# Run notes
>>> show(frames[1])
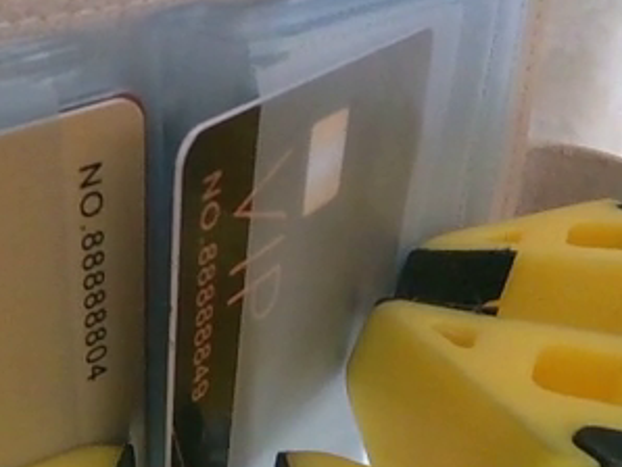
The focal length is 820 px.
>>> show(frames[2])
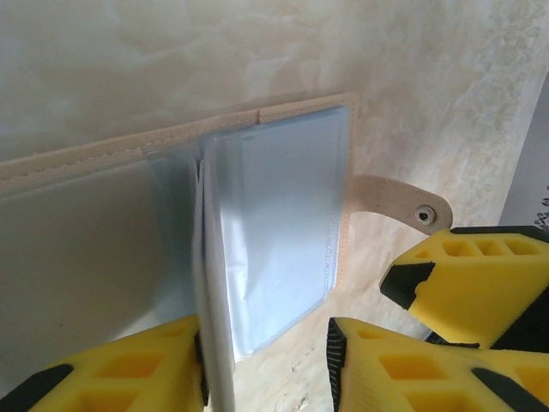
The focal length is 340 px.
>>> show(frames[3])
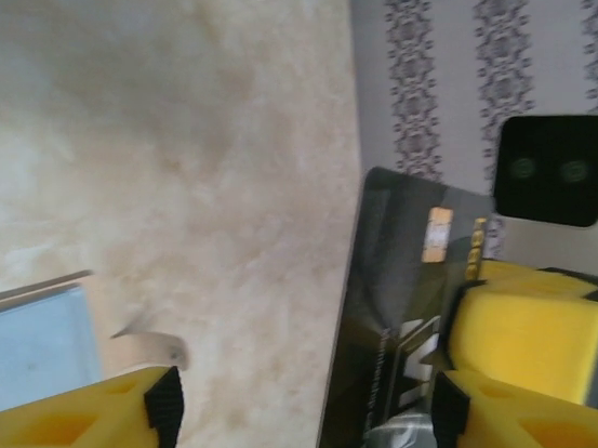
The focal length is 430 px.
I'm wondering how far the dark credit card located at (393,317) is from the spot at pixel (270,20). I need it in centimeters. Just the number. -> 43.3
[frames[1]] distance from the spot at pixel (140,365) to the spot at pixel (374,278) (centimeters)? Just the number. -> 4.7
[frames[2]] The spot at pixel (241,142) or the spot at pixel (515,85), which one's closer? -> spot at pixel (241,142)
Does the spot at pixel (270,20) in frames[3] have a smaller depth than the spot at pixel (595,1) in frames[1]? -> No.
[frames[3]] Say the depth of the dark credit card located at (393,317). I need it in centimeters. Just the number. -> 7.8
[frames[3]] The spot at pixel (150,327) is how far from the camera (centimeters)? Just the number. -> 28.1
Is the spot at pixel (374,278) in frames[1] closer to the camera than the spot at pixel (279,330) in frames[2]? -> Yes.
